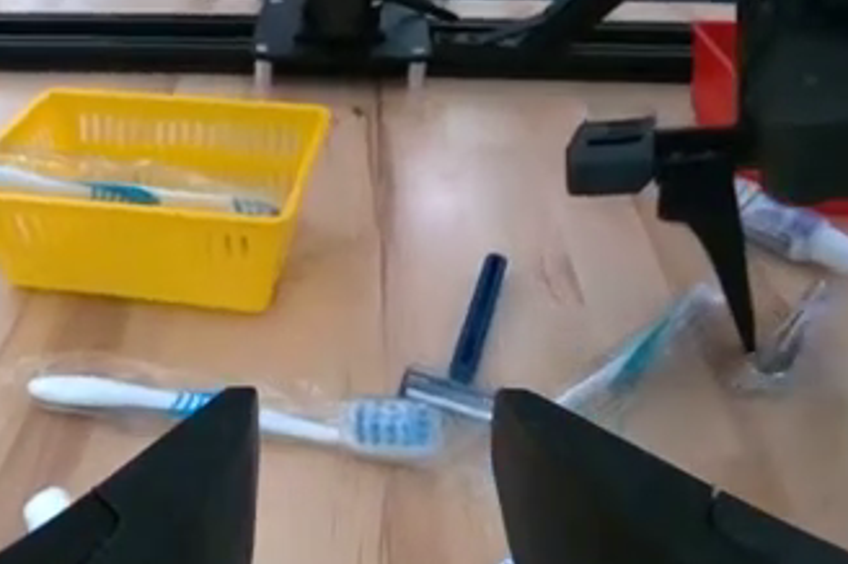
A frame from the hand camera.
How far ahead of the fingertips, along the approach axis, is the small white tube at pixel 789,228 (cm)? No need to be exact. 29 cm
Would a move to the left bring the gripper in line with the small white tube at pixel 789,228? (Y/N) N
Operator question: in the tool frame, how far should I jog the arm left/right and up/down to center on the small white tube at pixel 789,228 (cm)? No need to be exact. right by 22 cm; down by 6 cm
